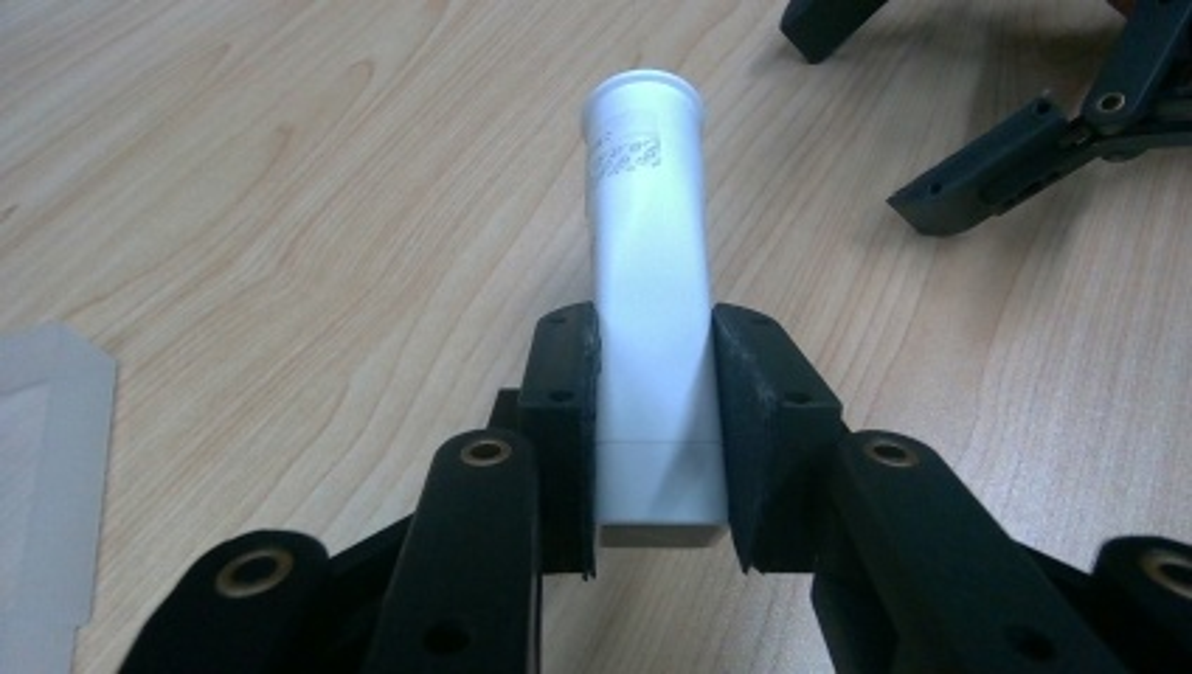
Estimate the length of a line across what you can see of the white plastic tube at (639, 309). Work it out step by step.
Real size ≈ 1.7 cm
Edge pixels: (601, 311), (710, 307)
Size in pixels = sqrt((710 - 601)^2 + (311 - 307)^2) = 109 px
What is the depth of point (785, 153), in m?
0.192
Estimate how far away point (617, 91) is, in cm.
11.1
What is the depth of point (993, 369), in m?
0.149
